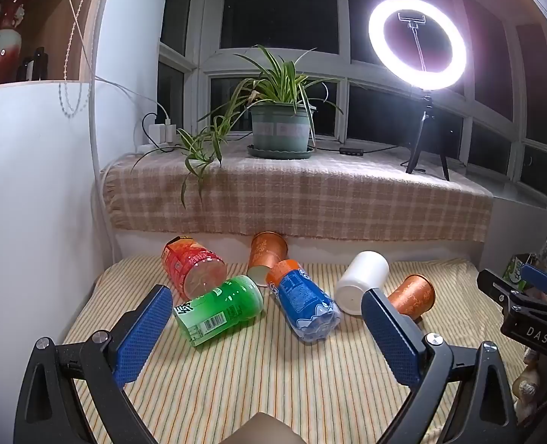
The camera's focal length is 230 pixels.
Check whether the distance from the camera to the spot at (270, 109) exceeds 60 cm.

No

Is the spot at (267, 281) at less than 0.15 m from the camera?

No

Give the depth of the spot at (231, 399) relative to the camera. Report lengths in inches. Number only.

8.0

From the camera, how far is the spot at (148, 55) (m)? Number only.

0.477

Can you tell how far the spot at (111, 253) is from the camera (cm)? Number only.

43.5

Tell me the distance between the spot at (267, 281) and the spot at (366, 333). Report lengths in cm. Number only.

17.8

